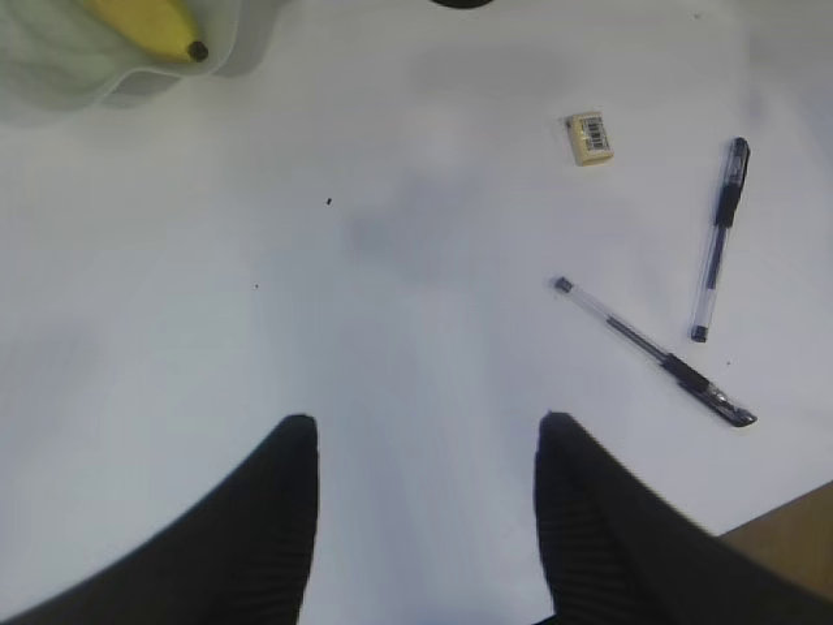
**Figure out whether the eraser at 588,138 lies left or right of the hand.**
right

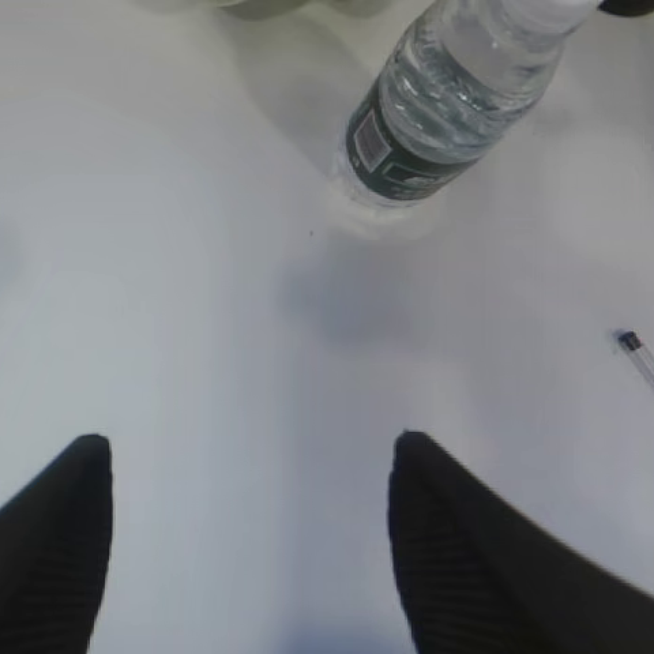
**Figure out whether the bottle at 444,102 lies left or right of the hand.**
right

